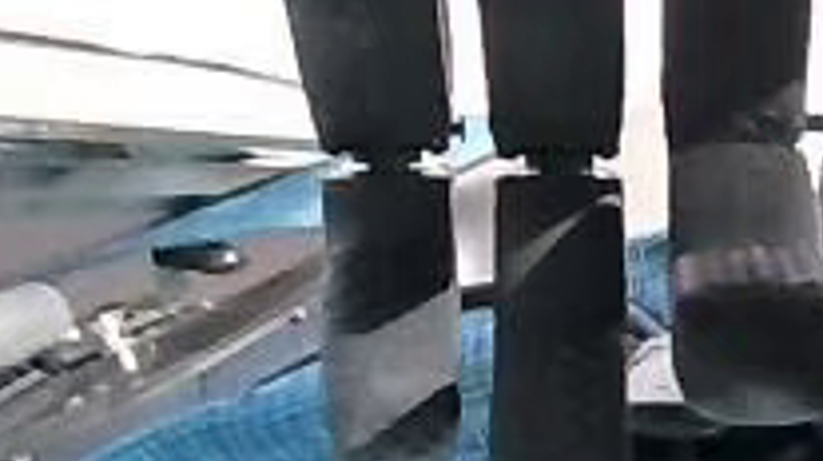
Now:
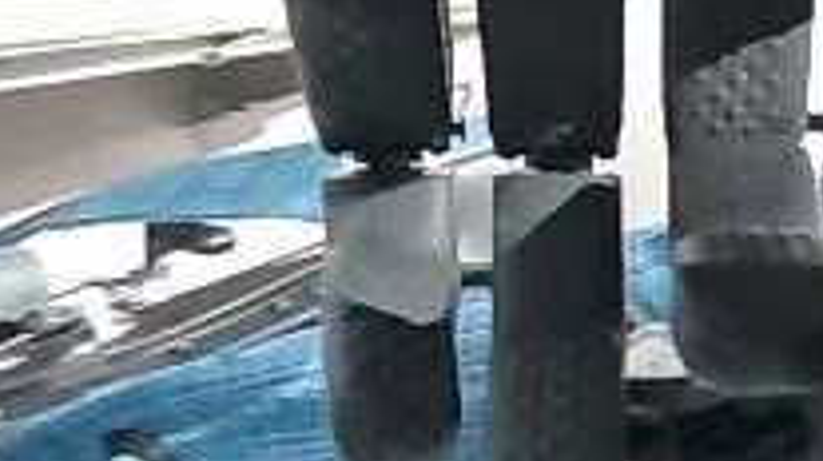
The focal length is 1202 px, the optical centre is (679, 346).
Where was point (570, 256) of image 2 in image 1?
moved
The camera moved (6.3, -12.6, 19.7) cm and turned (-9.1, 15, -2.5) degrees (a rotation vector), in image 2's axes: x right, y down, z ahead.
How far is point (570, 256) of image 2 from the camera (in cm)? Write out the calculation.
In image 1: it moved, so can't triangulate
Estimated depth ~ 13.3 cm
